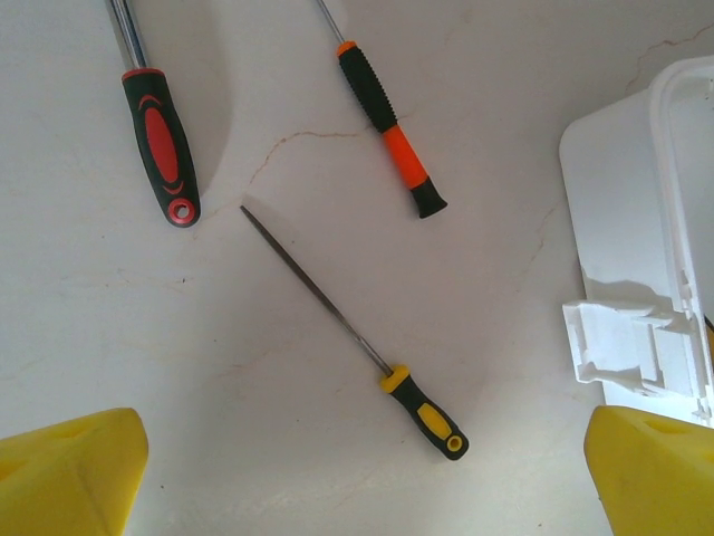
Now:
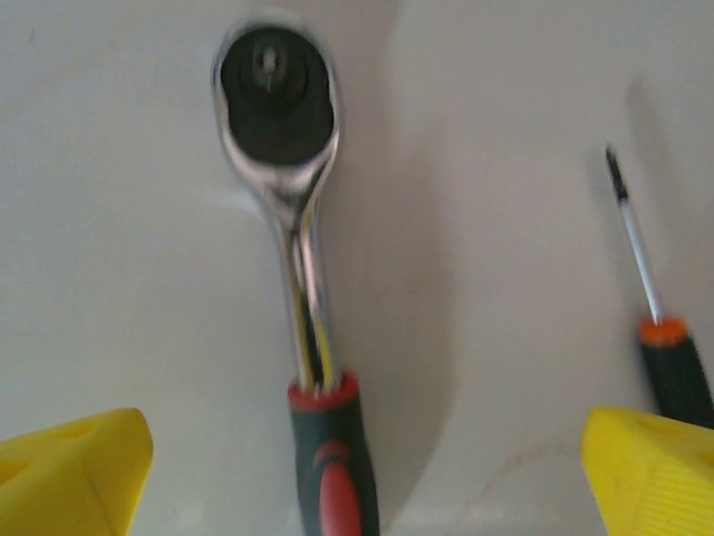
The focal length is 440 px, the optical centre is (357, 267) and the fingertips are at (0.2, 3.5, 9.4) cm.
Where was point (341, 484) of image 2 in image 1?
[158, 121]
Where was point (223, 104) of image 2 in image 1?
out of view
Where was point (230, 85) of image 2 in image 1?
out of view
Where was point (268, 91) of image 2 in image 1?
out of view
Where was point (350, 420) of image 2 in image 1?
[160, 88]
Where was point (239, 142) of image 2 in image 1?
out of view
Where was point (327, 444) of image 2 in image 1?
[145, 97]
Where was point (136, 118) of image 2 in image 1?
out of view
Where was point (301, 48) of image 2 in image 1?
out of view
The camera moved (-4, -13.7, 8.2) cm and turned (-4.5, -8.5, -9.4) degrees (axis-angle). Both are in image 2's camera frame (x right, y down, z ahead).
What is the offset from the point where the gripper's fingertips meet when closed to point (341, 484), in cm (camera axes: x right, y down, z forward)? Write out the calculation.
Match in image 1: (158, 121)
Lens distortion: small
Without the rotation = (158, 121) rotated by (4.5, 8.5, 9.4) degrees = (255, 65)
Parallax in y = 65 - 484 = -419 px
Pixels from centre = 65 - 267 = -202 px
Depth = (focal length * move down - pixels from centre * move ahead) / parallax = (440 * (-13.7) - (-202) * 8.2) / (-419) = (-6028 - (-1656.4)) / (-419) = -4371.6 / (-419) = 10.4 cm
Right of the camera = (x - centre x) * depth / focal length = (341 - 357) * 10.4 / 440 = -0.4 cm
Down from the camera = (y - centre y) * depth / focal length = (484 - 267) * 10.4 / 440 = 5.1 cm
From the fingertips = (right, down, depth) - fingertips = (-0.4, 5.1, 10.4) - (0.2, 3.5, 9.4) = (-0.6, 1.6, 1.0) cm
If I closed now, would that point be between the fingertips? no
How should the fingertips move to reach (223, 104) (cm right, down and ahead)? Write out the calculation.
Match in image 1: out of view, so can't triangulate
Depth by eye ≈ 9.2 cm
Right of the camera = (x - centre x) * depth / focal length = (223 - 357) * 9.2 / 440 = -2.8 cm
Down from the camera = (y - centre y) * depth / focal length = (104 - 267) * 9.2 / 440 = -3.4 cm
From the fingertips = (right, down, depth) - fingertips = (-2.8, -3.4, 9.2) - (0.2, 3.5, 9.4) = (-3.0, -6.9, -0.2) cm
If I closed now, would that point be between the fingertips? no
